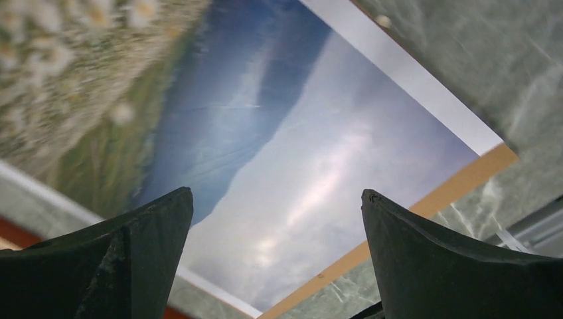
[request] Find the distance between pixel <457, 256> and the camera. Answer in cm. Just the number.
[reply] 6.5
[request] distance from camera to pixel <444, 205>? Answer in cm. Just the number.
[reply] 22.1
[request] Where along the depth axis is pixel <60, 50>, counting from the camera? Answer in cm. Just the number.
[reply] 20.0
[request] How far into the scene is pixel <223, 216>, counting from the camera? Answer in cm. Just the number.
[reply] 25.7
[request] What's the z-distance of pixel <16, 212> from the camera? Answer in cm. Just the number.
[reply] 30.2
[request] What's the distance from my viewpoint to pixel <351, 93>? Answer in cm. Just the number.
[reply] 18.6
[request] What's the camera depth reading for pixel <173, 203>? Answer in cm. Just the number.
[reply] 12.5
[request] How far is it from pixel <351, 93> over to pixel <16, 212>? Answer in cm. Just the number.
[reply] 36.2
